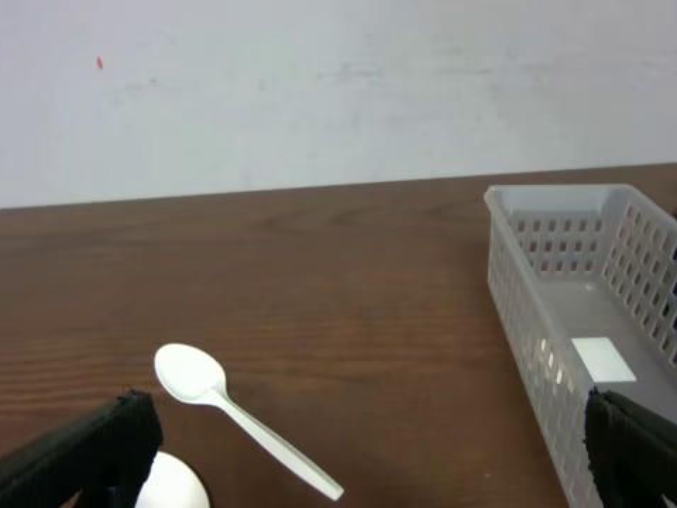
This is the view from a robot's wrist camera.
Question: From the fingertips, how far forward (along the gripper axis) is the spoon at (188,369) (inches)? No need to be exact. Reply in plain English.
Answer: Approx. 7 inches.

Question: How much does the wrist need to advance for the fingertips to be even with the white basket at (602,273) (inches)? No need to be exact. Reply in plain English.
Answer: 11 inches from the fingertips.

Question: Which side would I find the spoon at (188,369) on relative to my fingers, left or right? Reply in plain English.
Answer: It's left for the spoon at (188,369).

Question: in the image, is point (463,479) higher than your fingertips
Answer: No.

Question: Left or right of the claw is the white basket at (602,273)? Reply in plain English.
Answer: The answer is right.

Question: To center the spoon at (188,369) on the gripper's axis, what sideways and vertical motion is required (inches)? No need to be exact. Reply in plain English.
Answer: The sideways and vertical offset from the gripper's axis to the spoon at (188,369) is 5 inches left and 6 inches down.

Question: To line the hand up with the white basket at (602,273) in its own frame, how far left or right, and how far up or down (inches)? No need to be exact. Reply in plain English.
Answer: The gripper should go 8 inches right and 5 inches down.

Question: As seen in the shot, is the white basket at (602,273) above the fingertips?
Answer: Yes.

